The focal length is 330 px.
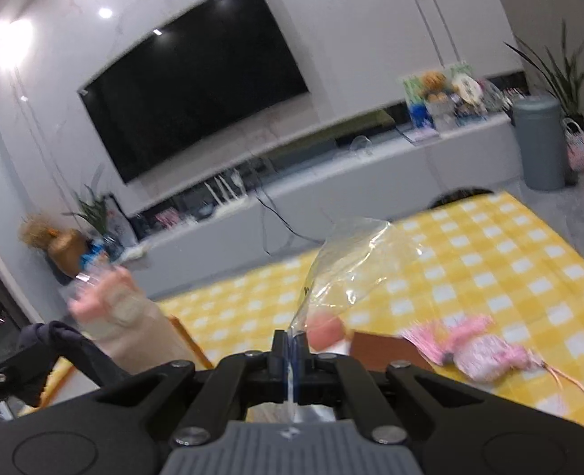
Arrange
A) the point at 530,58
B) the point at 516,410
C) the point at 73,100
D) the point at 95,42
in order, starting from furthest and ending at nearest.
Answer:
the point at 73,100 → the point at 95,42 → the point at 530,58 → the point at 516,410

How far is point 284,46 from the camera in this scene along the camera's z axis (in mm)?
1333

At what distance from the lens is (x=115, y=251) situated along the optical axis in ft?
6.073

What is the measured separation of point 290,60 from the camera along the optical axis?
136.2 cm

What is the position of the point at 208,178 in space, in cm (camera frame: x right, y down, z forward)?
(-44.4, -32.1, 175.8)

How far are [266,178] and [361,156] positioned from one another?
1.632ft

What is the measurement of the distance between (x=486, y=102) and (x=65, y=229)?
270.1 cm

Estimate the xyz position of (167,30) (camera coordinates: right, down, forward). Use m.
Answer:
(-0.592, -1.007, 1.331)

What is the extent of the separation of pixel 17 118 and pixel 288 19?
6.426ft

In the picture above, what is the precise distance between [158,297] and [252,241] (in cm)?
70.6

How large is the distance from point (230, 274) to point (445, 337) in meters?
1.431

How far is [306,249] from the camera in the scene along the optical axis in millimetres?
1567

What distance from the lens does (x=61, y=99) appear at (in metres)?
1.609

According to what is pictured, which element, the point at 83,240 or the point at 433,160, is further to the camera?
the point at 83,240

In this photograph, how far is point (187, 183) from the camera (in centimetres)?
179.2

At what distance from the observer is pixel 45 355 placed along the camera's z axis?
170 mm

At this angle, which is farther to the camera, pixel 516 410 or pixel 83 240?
pixel 83 240

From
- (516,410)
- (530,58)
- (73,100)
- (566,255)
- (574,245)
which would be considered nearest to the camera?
(516,410)

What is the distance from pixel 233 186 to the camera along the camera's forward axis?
170.7 cm

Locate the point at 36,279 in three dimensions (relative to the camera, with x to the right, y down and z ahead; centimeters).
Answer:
(-190.6, 28.0, 197.6)

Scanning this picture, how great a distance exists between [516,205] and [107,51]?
6.483 feet

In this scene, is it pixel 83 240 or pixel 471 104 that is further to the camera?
pixel 83 240

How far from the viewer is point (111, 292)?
23.0 cm
